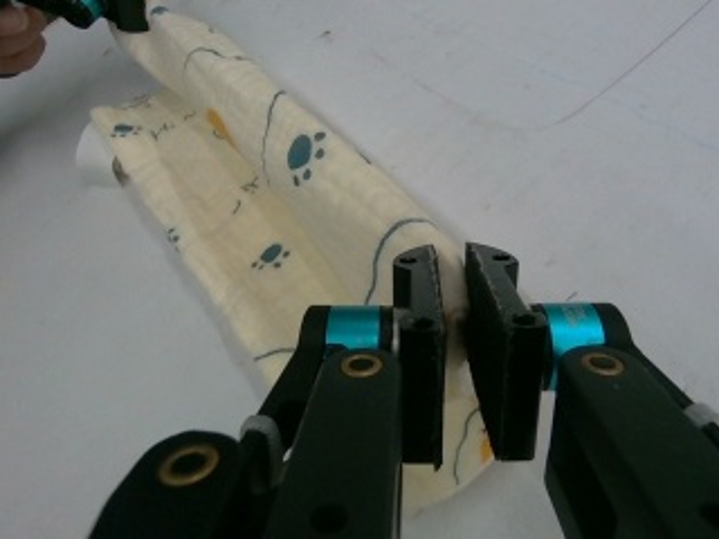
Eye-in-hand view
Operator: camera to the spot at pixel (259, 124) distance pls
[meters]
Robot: 0.207 meters, roughly.
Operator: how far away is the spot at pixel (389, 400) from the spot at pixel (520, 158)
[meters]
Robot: 0.155 meters
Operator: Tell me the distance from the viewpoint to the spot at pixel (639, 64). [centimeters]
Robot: About 19.2 centimeters from the camera.
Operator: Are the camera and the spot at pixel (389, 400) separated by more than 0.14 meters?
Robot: no
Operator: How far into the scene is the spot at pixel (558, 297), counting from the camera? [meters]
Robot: Close to 0.155 meters.
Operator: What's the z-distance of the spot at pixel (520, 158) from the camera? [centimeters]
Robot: I'd say 19.0 centimeters.
